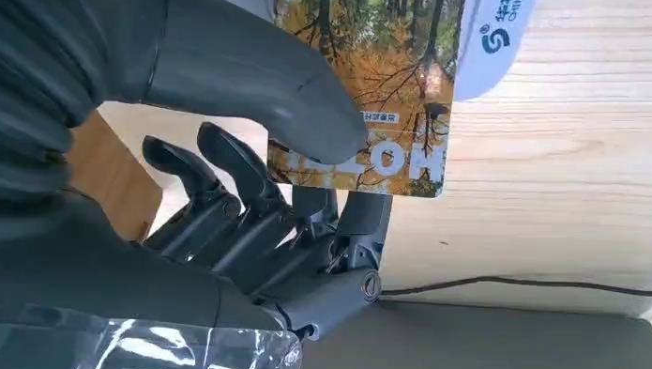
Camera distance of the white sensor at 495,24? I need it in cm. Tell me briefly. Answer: The distance between the lens and the white sensor at 495,24 is 13.7 centimeters.
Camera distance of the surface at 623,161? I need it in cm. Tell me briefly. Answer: The distance between the lens and the surface at 623,161 is 21.3 centimeters.
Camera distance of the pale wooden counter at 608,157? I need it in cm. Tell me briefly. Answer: The distance between the lens and the pale wooden counter at 608,157 is 21.2 centimeters.
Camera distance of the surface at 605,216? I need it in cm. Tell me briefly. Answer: The distance between the lens and the surface at 605,216 is 25.5 centimeters.
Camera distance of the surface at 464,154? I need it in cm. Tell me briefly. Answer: The distance between the lens and the surface at 464,154 is 22.6 centimeters.
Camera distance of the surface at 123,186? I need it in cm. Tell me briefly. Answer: The distance between the lens and the surface at 123,186 is 26.7 centimeters.
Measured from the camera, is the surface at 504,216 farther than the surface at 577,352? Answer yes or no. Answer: no
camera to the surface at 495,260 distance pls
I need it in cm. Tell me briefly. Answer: The z-distance from the camera to the surface at 495,260 is 31.9 centimeters.
